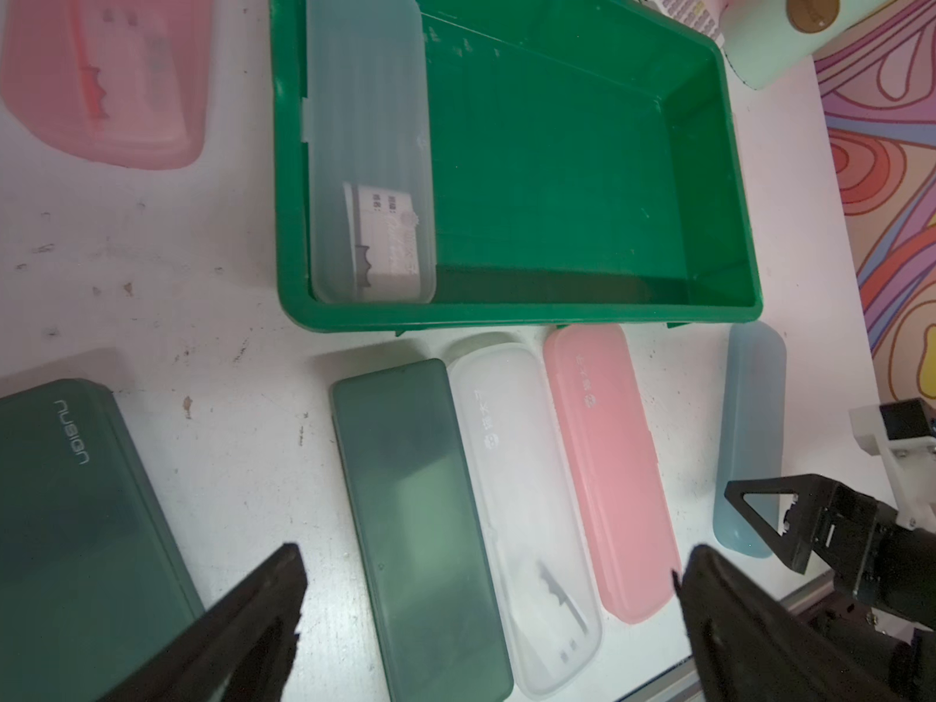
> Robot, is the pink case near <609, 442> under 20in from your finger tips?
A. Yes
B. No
A.
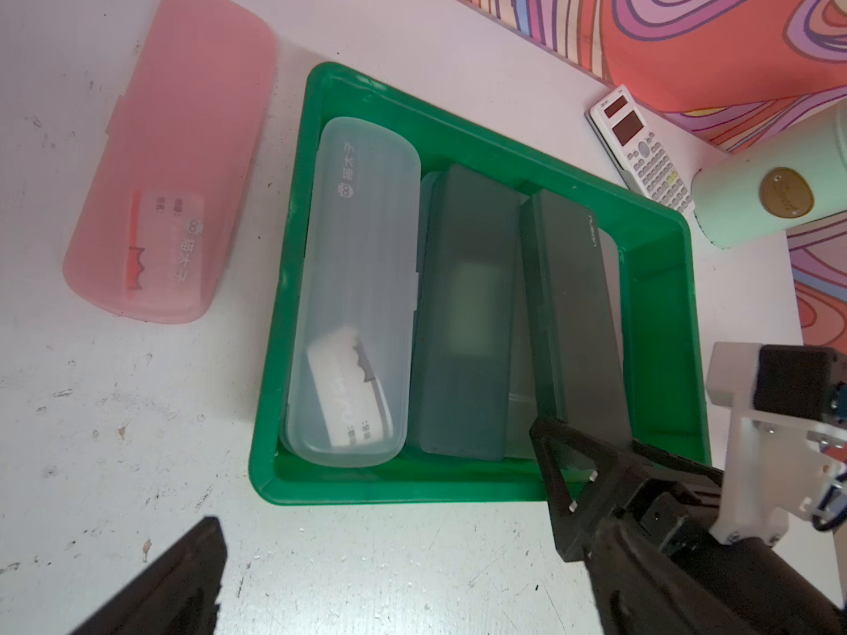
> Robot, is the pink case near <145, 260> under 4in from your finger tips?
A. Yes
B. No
B.
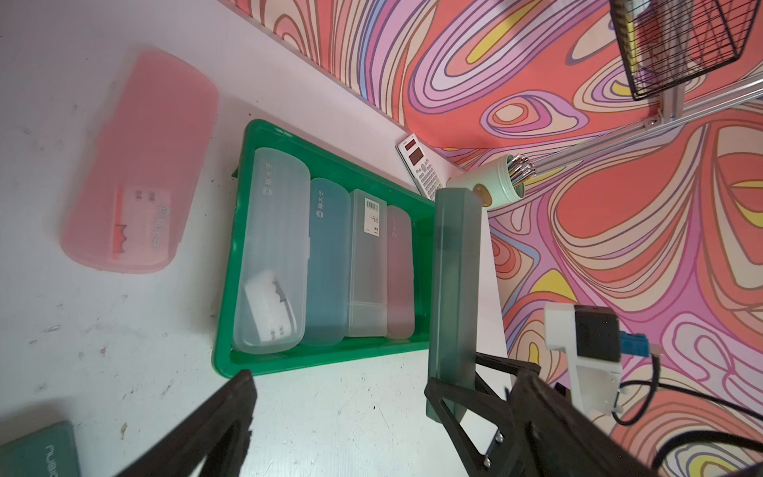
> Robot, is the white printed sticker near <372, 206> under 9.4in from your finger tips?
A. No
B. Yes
A.
